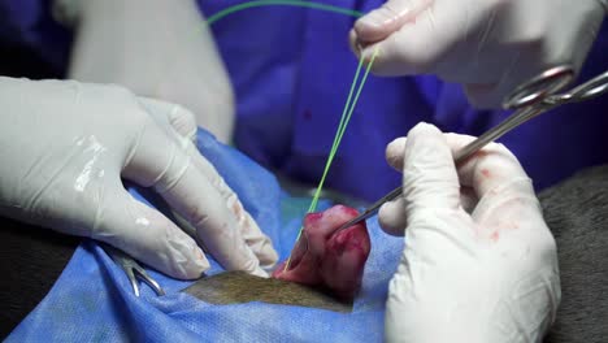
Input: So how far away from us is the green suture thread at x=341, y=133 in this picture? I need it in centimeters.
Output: 52.4
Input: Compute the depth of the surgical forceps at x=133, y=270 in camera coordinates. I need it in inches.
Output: 14.4
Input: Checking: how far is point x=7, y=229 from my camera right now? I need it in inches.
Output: 14.3
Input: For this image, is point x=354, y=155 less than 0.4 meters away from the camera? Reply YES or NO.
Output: NO
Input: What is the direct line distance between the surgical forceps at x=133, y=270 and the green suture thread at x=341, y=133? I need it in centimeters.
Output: 19.4
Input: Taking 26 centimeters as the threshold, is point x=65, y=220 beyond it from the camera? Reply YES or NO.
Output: YES
